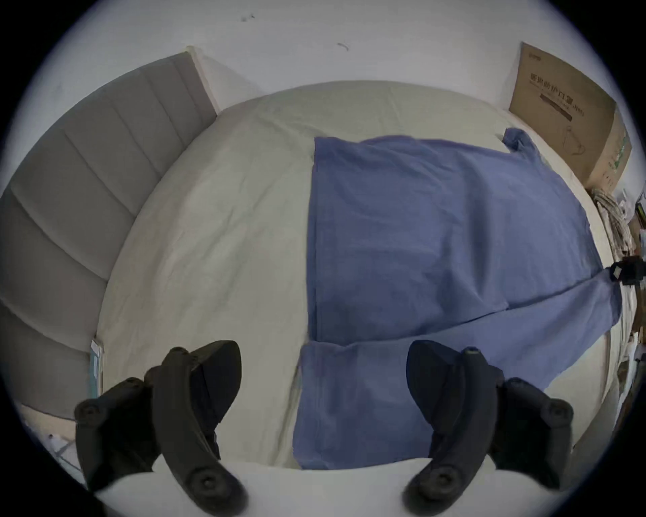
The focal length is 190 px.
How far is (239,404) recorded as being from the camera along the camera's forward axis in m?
0.123

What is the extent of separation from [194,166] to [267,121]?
8.28 inches

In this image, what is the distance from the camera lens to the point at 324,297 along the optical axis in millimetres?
161

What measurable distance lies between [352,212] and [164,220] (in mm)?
323

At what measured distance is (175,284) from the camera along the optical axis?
19.0 cm

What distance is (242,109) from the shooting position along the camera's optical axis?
0.516 meters

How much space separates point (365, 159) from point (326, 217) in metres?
0.120

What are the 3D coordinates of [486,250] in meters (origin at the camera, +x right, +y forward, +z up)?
(0.175, 0.157, 0.009)

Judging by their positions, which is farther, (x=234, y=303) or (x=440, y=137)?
(x=440, y=137)

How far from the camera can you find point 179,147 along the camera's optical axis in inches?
16.43

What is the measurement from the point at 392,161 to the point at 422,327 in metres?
0.219

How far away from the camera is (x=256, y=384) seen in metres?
0.132

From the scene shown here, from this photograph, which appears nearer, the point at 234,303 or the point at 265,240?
the point at 234,303

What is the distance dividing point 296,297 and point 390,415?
0.125 metres

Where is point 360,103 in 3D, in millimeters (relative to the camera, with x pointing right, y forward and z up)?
(95, 375, 397)

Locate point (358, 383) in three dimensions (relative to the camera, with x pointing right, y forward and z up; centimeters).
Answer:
(2.7, 12.4, -9.3)

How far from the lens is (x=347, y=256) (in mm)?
176

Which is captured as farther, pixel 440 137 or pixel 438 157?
pixel 440 137

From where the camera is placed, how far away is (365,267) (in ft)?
0.554

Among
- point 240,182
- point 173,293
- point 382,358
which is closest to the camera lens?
point 382,358

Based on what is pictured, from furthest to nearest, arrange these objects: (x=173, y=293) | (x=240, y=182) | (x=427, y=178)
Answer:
1. (x=240, y=182)
2. (x=427, y=178)
3. (x=173, y=293)

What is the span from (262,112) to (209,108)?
1.163 feet

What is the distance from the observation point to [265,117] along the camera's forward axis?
1.314ft
